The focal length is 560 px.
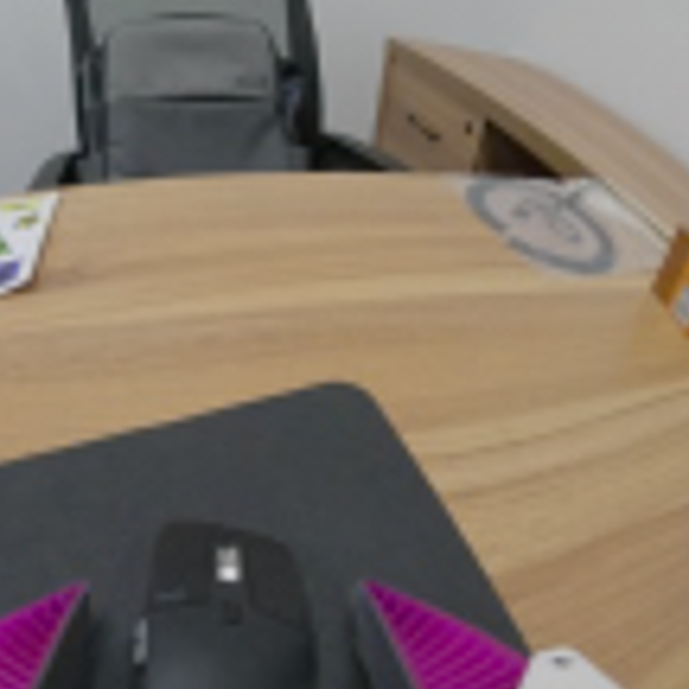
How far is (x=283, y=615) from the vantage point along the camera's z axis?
0.17 m

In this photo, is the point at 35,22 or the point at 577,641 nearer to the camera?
the point at 577,641

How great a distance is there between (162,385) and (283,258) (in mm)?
145

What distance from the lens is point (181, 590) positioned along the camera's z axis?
0.546 feet

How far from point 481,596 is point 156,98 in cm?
76.2

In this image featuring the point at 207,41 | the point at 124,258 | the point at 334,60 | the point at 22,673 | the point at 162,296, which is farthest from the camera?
the point at 334,60

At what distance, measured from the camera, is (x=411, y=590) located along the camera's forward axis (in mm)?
220

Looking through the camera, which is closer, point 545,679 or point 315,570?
point 545,679

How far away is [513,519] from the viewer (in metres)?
0.26

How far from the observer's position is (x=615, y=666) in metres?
0.21

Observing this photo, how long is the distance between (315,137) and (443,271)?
0.62 meters

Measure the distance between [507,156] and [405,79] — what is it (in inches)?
13.07

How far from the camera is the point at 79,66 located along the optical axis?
718mm

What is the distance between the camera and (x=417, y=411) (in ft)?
0.99

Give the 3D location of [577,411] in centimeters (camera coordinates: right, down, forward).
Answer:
(14.8, 3.8, 32.8)

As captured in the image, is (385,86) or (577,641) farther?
(385,86)

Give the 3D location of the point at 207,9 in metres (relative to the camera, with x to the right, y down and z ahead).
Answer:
(-0.199, -0.576, 0.806)

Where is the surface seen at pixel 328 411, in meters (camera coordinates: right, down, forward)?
(-0.008, 0.034, 0.285)

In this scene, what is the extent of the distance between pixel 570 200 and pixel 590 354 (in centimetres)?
27.3

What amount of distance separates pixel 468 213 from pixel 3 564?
1.484 feet

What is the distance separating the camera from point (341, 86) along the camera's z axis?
1.53 metres

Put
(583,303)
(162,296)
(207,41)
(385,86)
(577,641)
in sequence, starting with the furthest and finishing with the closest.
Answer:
(385,86) > (207,41) > (583,303) > (162,296) > (577,641)

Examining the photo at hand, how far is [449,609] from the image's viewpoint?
215 millimetres
